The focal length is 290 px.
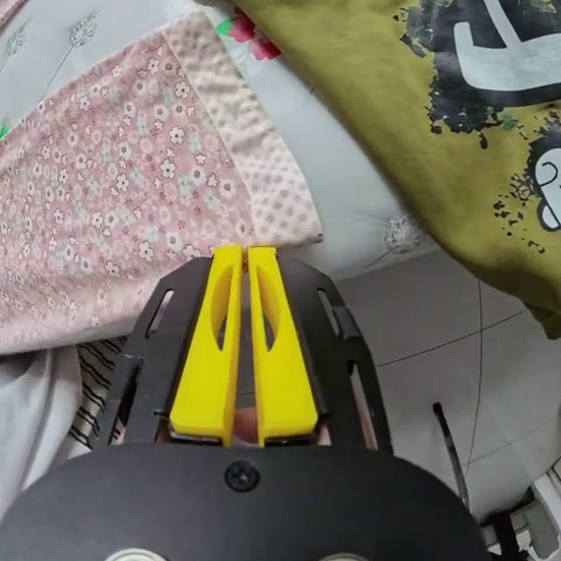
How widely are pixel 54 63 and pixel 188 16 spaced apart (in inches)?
5.65

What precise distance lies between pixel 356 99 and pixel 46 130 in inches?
9.75

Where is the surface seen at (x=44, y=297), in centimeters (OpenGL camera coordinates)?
(-21.1, -2.0, -20.1)

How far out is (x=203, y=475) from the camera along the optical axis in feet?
0.153

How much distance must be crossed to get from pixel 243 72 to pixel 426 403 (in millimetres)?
1098

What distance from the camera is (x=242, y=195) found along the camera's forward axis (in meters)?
0.171

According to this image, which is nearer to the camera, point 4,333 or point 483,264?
point 483,264

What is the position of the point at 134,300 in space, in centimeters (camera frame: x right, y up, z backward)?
(-10.3, -1.6, -18.6)

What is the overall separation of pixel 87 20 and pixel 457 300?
1.079m

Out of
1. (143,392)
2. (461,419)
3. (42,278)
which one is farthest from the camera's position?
(461,419)

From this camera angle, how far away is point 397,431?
0.939m

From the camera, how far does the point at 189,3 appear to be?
150mm

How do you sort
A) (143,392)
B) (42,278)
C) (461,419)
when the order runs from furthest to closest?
(461,419) → (42,278) → (143,392)

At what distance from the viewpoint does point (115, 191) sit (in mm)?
176

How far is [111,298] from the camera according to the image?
190mm

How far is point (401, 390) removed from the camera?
92.2 centimetres

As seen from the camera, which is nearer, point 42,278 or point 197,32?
point 197,32

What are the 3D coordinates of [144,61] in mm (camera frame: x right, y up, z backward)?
(-93, 161, -154)

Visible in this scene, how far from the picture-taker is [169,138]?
168 millimetres

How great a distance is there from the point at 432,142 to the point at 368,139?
41 mm

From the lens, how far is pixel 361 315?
2.954ft

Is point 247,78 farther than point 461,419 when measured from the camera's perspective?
No

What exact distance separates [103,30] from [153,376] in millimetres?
281
